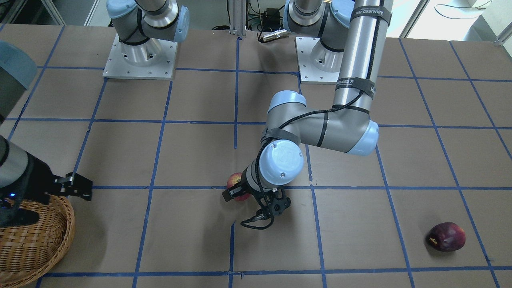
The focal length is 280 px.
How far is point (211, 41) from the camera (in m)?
1.165
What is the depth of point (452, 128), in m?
0.998
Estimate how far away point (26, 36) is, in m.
1.143
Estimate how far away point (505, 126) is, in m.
1.028
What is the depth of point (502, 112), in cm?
105.1
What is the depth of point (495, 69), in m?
1.171
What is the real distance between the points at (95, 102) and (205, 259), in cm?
67.9
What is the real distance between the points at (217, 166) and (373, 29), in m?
0.575
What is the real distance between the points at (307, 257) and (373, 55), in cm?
54.0
